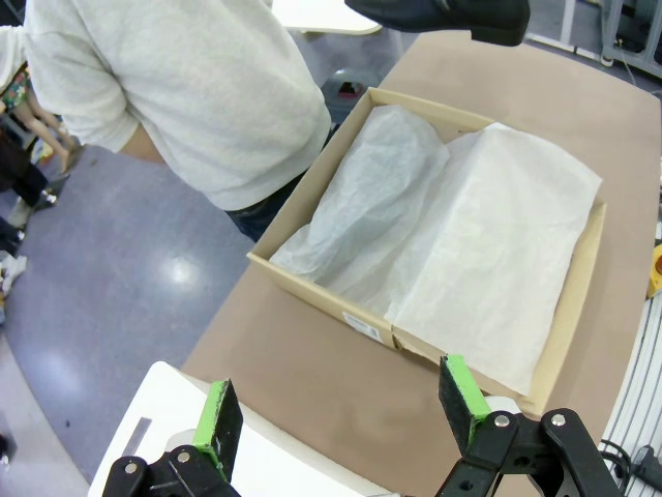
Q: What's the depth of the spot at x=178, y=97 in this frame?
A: Maybe 48.9 cm.
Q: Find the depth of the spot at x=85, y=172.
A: Somewhere near 261.5 cm.
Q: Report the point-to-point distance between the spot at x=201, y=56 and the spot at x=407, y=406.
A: Looks like 56.0 cm.
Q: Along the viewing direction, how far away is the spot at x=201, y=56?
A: I'd estimate 46.2 cm.
